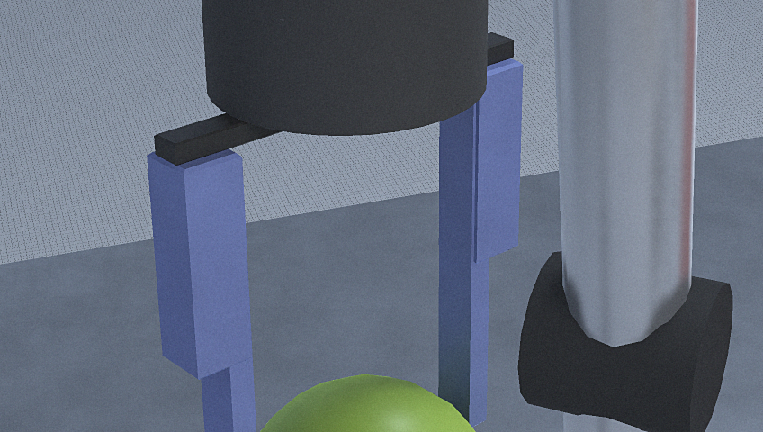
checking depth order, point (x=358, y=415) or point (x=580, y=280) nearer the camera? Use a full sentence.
From the camera's viewpoint, the closer of point (x=358, y=415) and point (x=580, y=280) is point (x=358, y=415).

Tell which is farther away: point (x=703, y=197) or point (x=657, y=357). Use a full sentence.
Comparing point (x=703, y=197) with point (x=657, y=357), the object at greater depth is point (x=703, y=197).

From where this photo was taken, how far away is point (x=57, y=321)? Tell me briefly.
The camera depth at point (x=57, y=321) is 117.7 centimeters.

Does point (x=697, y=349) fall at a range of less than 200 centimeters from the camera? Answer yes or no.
yes

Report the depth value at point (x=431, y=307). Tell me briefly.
From the lens, point (x=431, y=307) is about 117.6 centimeters away.

